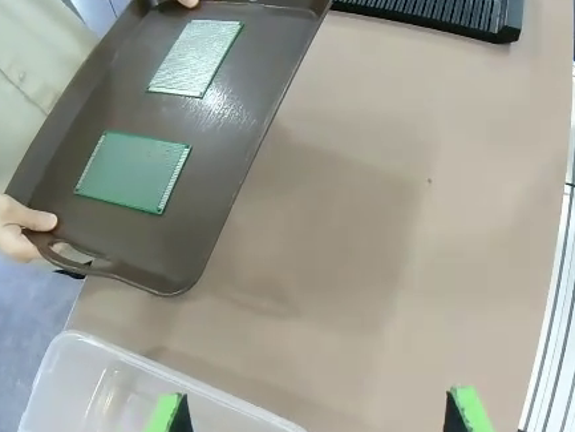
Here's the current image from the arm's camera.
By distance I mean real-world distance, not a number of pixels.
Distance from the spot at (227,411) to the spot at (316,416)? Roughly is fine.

11 centimetres

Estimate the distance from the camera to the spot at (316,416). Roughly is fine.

51 centimetres

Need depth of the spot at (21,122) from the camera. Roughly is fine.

56 centimetres

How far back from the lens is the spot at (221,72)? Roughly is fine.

53 centimetres

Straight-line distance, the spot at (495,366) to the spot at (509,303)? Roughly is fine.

8 centimetres

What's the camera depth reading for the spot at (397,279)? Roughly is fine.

57 centimetres

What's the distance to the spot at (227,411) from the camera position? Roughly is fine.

53 centimetres

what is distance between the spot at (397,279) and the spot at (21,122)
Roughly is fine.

53 centimetres

